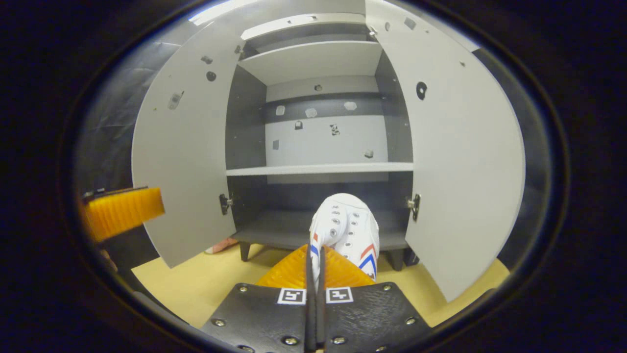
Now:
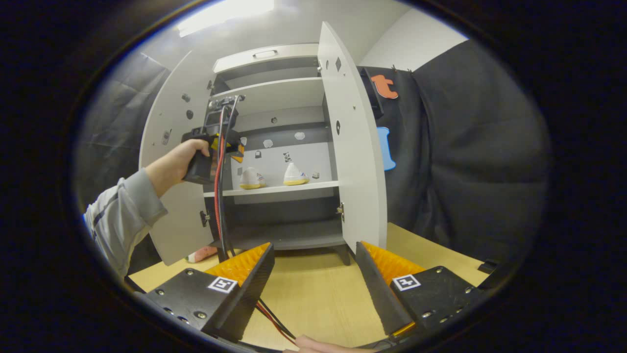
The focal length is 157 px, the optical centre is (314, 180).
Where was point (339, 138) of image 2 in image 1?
[422, 105]
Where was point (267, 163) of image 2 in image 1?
[309, 135]
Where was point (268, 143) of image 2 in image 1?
[311, 113]
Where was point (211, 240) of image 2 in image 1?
[233, 232]
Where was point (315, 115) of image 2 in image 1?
[368, 85]
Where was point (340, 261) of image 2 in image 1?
[389, 265]
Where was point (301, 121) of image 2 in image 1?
[350, 90]
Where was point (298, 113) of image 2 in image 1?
[346, 82]
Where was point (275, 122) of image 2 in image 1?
[319, 90]
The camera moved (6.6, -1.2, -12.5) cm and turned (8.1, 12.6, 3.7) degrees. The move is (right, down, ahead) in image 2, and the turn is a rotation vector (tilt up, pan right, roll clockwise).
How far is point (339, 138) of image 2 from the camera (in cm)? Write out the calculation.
Same point in image 1: (422, 105)
Lens distortion: too large to triangulate
Estimated depth: about 38.1 cm
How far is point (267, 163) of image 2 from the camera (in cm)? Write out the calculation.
Same point in image 1: (309, 135)
Lens distortion: too large to triangulate
Estimated depth: about 73.1 cm
